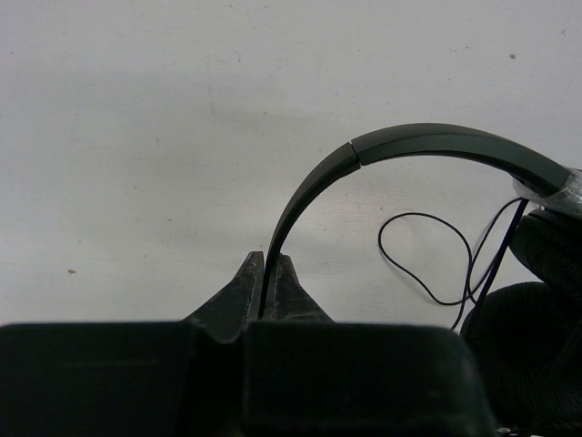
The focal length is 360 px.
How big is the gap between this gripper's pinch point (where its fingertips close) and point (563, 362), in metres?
0.136

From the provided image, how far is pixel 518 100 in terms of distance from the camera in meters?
0.402

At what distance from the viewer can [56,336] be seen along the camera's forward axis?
33 millimetres

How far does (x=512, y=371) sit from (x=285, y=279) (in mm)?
131

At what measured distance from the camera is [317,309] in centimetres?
8.8

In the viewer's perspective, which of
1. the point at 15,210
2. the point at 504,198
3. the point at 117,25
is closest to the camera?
the point at 15,210

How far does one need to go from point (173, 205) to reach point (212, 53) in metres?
0.165

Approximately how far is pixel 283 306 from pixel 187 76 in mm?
344

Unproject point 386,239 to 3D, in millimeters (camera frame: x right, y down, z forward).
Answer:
(108, 19, 377)

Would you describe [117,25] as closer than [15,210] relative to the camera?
No

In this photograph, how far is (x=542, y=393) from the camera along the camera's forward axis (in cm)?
15.7

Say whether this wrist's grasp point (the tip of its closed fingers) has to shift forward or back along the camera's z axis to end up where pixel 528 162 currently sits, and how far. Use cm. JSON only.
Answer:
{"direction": "back", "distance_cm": 3.2}

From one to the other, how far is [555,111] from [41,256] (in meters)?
0.574

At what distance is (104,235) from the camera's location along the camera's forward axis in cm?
35.1

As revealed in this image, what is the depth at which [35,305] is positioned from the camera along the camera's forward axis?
1.117ft

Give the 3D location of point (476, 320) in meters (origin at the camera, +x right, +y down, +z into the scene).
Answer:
(0.100, 0.051, 0.184)

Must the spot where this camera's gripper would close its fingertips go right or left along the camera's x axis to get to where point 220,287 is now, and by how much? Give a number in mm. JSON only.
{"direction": "left", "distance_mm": 59}

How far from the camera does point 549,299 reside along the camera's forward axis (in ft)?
0.547

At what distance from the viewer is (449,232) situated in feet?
1.260

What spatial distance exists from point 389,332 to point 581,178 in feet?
0.412

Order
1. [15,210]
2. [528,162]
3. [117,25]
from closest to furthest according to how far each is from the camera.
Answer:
[528,162] < [15,210] < [117,25]

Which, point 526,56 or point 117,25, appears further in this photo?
point 526,56

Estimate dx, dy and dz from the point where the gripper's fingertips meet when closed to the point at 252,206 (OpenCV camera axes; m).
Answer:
(-0.027, -0.033, 0.217)

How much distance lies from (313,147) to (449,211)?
0.164 metres

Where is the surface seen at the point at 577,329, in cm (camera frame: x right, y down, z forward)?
(12.6, 4.6, 15.1)

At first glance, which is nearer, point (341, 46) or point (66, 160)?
point (66, 160)

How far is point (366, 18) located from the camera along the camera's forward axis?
0.393 m
